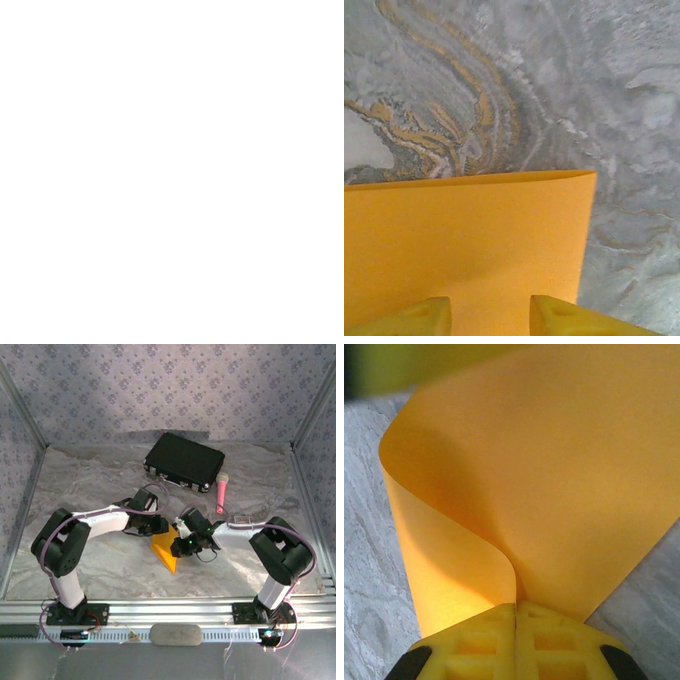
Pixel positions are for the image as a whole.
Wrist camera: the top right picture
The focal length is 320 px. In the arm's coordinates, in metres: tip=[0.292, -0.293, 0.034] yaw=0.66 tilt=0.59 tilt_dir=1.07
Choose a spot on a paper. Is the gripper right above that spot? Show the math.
Paper: pixel (448, 234)
Where the gripper would land: (462, 288)
Offset right in the image ≈ -0.005 m
Offset up in the image ≈ 0.020 m
Image right, in the arm's axes = (cos(yaw), sin(yaw)) = (cos(0.66), sin(0.66)) = (0.790, 0.613)
Image up, in the arm's axes = (-sin(yaw), cos(yaw)) = (-0.613, 0.790)
Move = offset right × image right + offset up × image up = -0.005 × (0.790, 0.613) + 0.020 × (-0.613, 0.790) = (-0.016, 0.013) m
Goal = tip + move = (0.292, -0.293) + (-0.016, 0.013) = (0.276, -0.280) m
Length of the move = √((-0.016)² + 0.013²) = 0.021 m
Lined up (within 0.02 m)? 0.021 ≥ 0.02, so no
